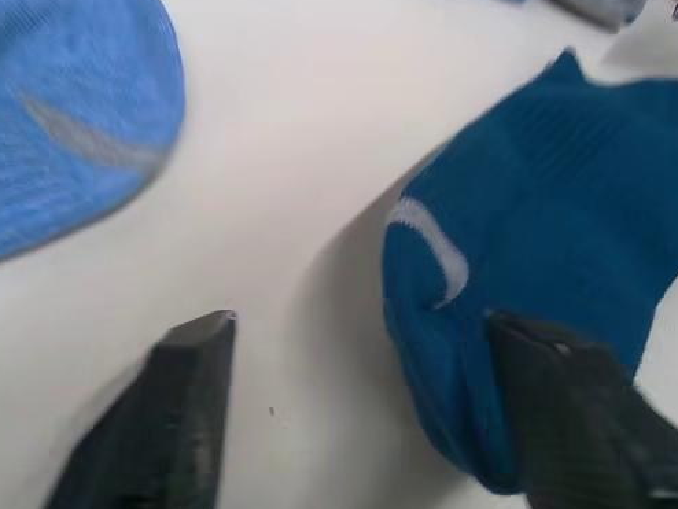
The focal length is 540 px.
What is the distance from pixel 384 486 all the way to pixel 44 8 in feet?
0.438

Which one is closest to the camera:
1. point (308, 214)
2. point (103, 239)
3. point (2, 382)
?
point (2, 382)

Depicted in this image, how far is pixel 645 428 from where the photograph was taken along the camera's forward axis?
2.44 inches

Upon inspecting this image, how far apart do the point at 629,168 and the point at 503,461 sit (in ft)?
0.361

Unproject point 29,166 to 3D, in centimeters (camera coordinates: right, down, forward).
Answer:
(-6.3, -1.8, 10.8)

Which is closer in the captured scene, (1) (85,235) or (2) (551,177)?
(1) (85,235)

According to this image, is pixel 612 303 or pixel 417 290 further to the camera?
pixel 612 303

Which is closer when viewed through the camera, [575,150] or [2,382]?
[2,382]

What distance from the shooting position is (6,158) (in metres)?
0.106

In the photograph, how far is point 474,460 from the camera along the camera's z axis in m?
0.090

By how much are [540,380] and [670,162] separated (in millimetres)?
123

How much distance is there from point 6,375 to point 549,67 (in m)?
0.217

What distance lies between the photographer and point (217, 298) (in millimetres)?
115

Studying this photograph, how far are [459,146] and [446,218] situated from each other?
2.9 cm

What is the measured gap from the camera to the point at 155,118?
0.419ft

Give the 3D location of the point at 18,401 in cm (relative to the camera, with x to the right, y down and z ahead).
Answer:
(-5.6, 2.5, 9.0)

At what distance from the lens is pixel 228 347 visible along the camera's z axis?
0.277ft

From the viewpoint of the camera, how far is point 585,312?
0.137 metres

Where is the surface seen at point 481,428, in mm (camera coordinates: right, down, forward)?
(24, 30, 93)

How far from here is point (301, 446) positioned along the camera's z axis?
4.08 inches

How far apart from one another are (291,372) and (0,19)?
10.3 centimetres

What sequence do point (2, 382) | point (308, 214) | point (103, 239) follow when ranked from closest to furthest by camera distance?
point (2, 382) → point (103, 239) → point (308, 214)

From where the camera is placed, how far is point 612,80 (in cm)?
24.8
